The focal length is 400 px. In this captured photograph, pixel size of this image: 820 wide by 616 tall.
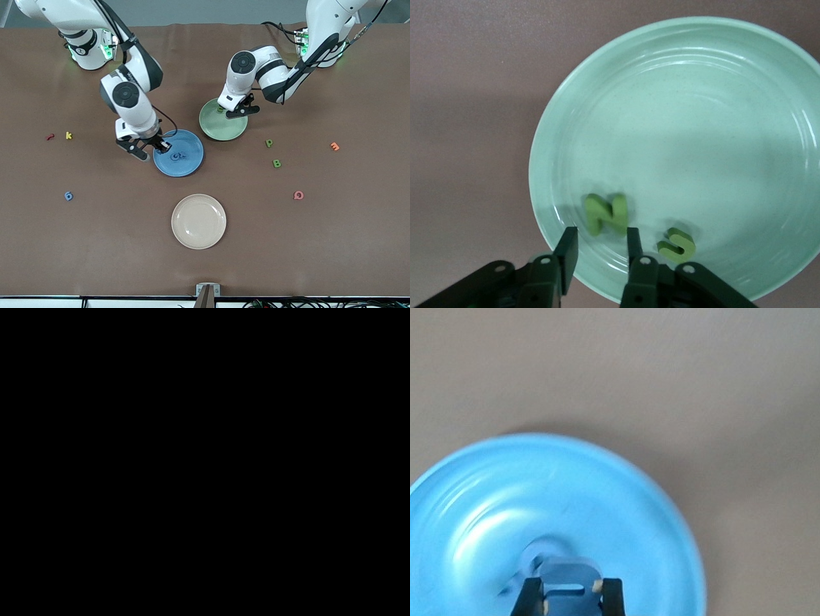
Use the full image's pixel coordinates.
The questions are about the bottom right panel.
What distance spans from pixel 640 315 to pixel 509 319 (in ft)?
0.261

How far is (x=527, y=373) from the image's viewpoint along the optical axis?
24.2cm

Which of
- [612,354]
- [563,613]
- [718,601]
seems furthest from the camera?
[718,601]

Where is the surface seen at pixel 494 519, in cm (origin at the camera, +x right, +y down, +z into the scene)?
(-7.5, 3.6, 24.7)

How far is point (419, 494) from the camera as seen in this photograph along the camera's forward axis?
23.2 cm

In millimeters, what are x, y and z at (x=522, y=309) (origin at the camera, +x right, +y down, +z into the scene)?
(-56, -92, 236)

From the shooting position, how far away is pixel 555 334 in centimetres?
23.8

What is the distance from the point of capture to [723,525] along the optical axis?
0.252 meters

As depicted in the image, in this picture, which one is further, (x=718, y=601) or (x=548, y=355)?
(x=718, y=601)

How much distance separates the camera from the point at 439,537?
24.6 cm

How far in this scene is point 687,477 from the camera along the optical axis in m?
0.249

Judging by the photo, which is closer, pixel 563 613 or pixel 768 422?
pixel 563 613

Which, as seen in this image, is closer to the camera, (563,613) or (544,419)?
(563,613)

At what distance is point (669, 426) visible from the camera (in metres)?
0.244

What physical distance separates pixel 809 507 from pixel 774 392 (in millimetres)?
74

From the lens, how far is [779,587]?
25.7cm

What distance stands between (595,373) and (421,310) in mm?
114

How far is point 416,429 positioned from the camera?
9.79 inches

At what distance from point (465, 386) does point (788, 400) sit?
19.7 centimetres

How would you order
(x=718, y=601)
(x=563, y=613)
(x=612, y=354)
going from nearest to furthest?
(x=563, y=613)
(x=612, y=354)
(x=718, y=601)

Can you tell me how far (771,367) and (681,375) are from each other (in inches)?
2.06

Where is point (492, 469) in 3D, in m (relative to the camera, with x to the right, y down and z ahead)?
(-0.074, 0.005, 0.237)
